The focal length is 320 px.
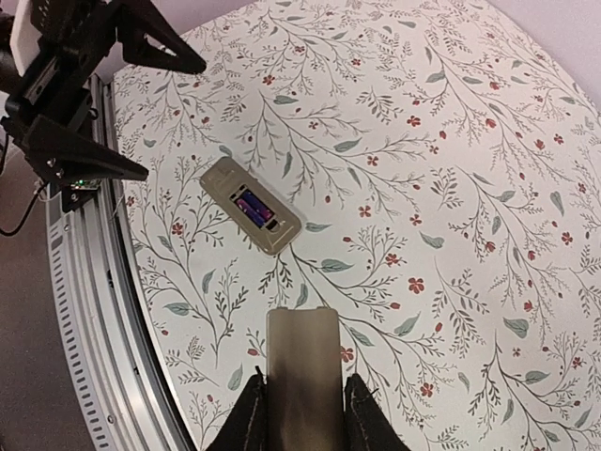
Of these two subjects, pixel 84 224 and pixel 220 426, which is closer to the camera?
pixel 220 426

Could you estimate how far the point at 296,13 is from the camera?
472 millimetres

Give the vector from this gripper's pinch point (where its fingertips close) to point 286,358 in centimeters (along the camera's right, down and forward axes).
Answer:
(-0.6, -1.0, 0.0)

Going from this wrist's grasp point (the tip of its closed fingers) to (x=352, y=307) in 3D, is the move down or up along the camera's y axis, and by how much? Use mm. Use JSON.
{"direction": "down", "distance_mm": 29}

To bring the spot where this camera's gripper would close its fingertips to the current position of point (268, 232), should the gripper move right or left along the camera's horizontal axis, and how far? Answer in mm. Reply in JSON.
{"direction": "left", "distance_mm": 35}

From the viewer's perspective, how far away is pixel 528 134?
33.4 cm

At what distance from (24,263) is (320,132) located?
50.4cm

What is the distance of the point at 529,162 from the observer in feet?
1.056

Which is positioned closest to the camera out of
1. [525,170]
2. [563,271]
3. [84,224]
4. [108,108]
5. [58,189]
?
[563,271]

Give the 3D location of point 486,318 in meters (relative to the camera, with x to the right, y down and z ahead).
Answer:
(0.185, 0.096, 0.275)

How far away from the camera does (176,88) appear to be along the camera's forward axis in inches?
17.56

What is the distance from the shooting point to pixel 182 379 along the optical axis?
299 millimetres

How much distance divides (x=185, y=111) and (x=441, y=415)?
1.616ft

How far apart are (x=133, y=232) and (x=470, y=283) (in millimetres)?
394

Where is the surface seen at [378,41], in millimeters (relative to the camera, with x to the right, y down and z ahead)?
(116, -273, 420)

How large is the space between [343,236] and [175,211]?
0.662 ft

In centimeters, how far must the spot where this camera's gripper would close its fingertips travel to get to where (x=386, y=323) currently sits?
21.8

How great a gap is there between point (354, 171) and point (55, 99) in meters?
0.295

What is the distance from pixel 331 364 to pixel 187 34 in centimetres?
61.2

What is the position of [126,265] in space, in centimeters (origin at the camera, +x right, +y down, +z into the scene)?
(-21.9, 5.3, 35.7)

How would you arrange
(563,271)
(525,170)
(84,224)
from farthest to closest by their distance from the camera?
(84,224) → (525,170) → (563,271)

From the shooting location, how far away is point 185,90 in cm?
44.1

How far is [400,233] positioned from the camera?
319mm

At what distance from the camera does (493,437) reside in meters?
0.231

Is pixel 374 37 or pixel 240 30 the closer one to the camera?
pixel 374 37

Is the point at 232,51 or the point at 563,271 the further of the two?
the point at 232,51

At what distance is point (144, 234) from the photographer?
1.195ft
